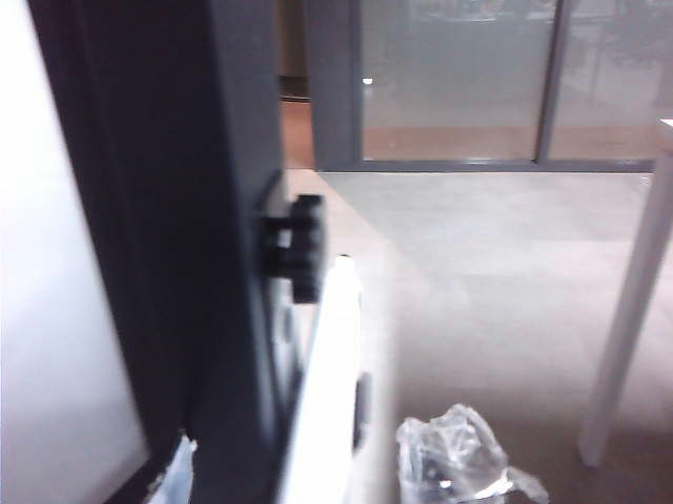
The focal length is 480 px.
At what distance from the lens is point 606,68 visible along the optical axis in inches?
90.14

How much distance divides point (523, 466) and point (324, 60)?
1936 millimetres

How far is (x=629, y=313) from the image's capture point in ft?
2.95

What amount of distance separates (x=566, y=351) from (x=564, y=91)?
1.52m

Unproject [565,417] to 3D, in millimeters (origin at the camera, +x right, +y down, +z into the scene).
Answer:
(534, 401, 1154)

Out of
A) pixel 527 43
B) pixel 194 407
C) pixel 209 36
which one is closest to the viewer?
pixel 209 36

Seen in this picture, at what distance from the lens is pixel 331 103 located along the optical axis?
7.870ft

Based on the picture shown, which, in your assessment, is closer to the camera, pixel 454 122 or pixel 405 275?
pixel 405 275

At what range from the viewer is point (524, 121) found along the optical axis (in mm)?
2410

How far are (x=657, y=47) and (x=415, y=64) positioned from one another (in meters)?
1.12

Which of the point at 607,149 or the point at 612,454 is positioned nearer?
the point at 612,454

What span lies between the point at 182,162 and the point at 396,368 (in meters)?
1.27

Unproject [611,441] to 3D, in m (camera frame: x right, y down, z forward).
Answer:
(0.614, 0.437, 1.096)

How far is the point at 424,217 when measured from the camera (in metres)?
2.12

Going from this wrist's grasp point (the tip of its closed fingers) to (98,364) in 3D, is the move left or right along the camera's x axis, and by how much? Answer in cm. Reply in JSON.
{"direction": "left", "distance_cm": 5.2}

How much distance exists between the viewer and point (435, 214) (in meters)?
2.15

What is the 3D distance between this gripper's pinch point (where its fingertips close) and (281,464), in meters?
0.02

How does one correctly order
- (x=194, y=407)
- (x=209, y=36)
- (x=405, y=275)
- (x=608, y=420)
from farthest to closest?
1. (x=405, y=275)
2. (x=608, y=420)
3. (x=194, y=407)
4. (x=209, y=36)

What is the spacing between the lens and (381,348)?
4.481ft

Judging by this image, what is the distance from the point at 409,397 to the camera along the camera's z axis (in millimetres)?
1199

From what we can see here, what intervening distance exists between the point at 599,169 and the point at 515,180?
0.43 metres

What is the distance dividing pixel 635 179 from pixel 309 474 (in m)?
2.87

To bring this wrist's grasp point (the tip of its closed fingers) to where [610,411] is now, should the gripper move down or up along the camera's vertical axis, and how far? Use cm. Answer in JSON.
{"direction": "down", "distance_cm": 29.8}

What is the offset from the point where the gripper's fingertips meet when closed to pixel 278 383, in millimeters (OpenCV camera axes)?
(-6, -7, 12)

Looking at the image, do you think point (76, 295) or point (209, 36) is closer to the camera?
point (209, 36)

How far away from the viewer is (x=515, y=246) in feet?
6.21

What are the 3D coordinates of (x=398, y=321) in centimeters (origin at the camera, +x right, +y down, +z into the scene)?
(17.1, 22.0, 147.4)
